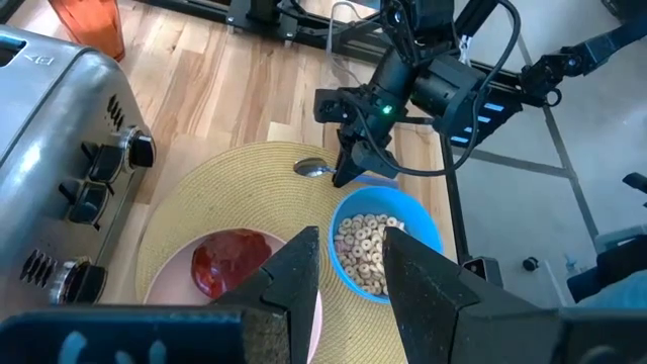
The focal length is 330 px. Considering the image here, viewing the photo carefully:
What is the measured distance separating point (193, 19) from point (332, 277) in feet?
1.716

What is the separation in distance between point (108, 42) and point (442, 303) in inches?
23.04

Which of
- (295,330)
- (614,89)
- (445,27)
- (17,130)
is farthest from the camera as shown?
(614,89)

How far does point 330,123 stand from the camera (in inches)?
22.42

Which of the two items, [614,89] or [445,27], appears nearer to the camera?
[445,27]

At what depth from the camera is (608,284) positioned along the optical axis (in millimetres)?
930

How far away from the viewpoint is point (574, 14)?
3.129 meters

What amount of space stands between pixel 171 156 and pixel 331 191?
236 millimetres

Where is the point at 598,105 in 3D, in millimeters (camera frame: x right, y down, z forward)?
(2263, -657, 2680)

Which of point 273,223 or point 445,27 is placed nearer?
point 445,27

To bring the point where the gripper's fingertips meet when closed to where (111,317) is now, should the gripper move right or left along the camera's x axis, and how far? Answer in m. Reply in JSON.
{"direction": "left", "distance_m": 0.033}

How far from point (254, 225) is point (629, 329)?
0.432 m

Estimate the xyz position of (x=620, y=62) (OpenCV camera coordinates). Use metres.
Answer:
(2.862, -1.193, 3.150)

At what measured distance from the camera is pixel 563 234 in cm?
179.2

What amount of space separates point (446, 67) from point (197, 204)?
13.72 inches

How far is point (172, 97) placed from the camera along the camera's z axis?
50.9 centimetres

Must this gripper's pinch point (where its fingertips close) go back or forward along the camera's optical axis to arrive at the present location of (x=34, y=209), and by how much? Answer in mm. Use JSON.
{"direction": "forward", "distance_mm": 124}

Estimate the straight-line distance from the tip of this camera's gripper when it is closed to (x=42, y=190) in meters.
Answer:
0.254

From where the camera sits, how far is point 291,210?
47.1 centimetres

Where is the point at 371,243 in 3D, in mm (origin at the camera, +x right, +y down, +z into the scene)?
(60, 77, 432)

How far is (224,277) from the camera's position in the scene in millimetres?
336

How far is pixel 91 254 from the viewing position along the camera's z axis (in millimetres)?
328

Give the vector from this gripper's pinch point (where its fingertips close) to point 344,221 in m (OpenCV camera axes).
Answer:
(0.016, 0.032, 0.343)

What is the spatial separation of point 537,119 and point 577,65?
2014mm

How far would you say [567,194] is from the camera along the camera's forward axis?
1.972 m

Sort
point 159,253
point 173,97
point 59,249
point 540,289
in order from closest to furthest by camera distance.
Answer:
point 59,249, point 159,253, point 173,97, point 540,289

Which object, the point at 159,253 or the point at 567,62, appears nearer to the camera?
the point at 159,253
